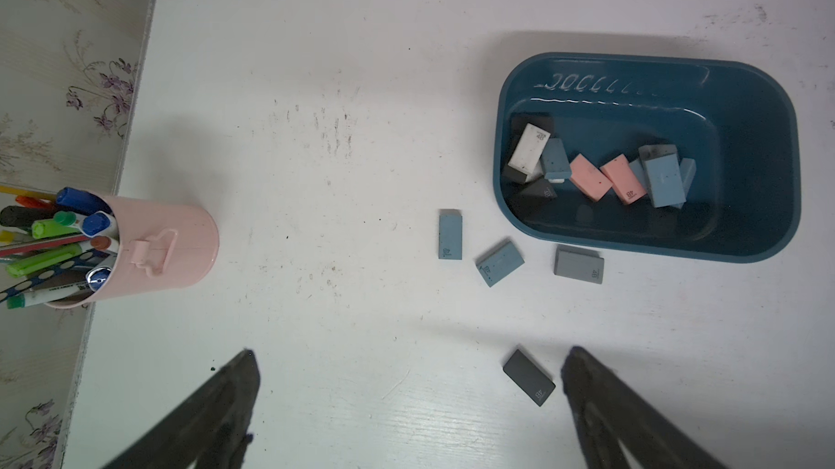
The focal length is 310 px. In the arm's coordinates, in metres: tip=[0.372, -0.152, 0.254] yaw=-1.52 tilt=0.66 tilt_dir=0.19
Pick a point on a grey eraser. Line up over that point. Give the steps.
Grey eraser: pixel (574, 266)
Where the gripper would land: (437, 284)
Error right in the picture: about 0.140 m
Error up in the picture: about 0.019 m
Picture right, in the arm's axes = (cos(yaw), sin(yaw)) = (cos(-1.52), sin(-1.52)) = (0.051, -0.999)
Picture up, in the arm's axes = (-sin(yaw), cos(yaw)) = (0.999, 0.051)
Move = error right * picture right + error up * picture up = 0.140 * (0.051, -0.999) + 0.019 * (0.999, 0.051) = (0.026, -0.139) m
Goal = tip + move = (0.372, -0.152) + (0.026, -0.139) = (0.398, -0.291) m
Distance to move = sqrt(0.026^2 + (-0.139)^2) = 0.141 m
Already lined up (within 0.02 m)? 0.141 >= 0.02, so no
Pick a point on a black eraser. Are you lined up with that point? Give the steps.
Black eraser: pixel (519, 367)
Where the gripper would land: (437, 284)
Error right in the picture: about 0.080 m
Error up in the picture: about -0.073 m
Picture right, in the arm's axes = (cos(yaw), sin(yaw)) = (cos(-1.52), sin(-1.52)) = (0.051, -0.999)
Picture up, in the arm's axes = (-sin(yaw), cos(yaw)) = (0.999, 0.051)
Move = error right * picture right + error up * picture up = 0.080 * (0.051, -0.999) + (-0.073) * (0.999, 0.051) = (-0.069, -0.084) m
Goal = tip + move = (0.372, -0.152) + (-0.069, -0.084) = (0.303, -0.236) m
Distance to move = sqrt((-0.069)^2 + (-0.084)^2) = 0.109 m
Lined up (within 0.02 m)? 0.109 >= 0.02, so no
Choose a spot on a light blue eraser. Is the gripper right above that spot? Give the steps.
Light blue eraser: pixel (504, 260)
Where the gripper would land: (437, 284)
Error right in the picture: about 0.070 m
Error up in the picture: about 0.024 m
Picture right, in the arm's axes = (cos(yaw), sin(yaw)) = (cos(-1.52), sin(-1.52)) = (0.051, -0.999)
Picture up, in the arm's axes = (-sin(yaw), cos(yaw)) = (0.999, 0.051)
Move = error right * picture right + error up * picture up = 0.070 * (0.051, -0.999) + 0.024 * (0.999, 0.051) = (0.028, -0.069) m
Goal = tip + move = (0.372, -0.152) + (0.028, -0.069) = (0.400, -0.221) m
Distance to move = sqrt(0.028^2 + (-0.069)^2) = 0.074 m
Lined up (within 0.02 m)? 0.074 >= 0.02, so no
